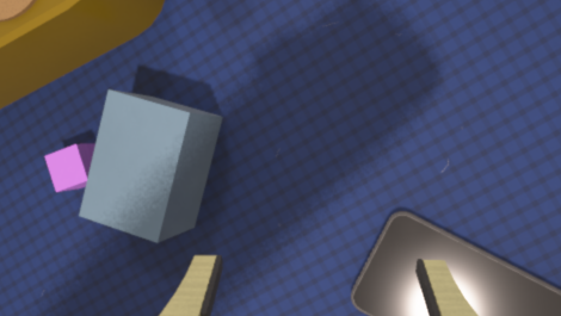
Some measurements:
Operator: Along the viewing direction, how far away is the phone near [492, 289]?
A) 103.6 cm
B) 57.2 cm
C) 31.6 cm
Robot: C)
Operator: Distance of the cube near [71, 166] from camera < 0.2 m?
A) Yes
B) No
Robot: B)
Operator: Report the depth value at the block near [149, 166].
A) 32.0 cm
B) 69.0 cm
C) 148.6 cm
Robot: A)
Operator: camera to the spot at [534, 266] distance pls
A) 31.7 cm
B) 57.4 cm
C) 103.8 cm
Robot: A)
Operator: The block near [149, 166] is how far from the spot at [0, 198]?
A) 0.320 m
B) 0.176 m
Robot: B)
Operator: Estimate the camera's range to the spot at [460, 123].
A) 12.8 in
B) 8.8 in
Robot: A)
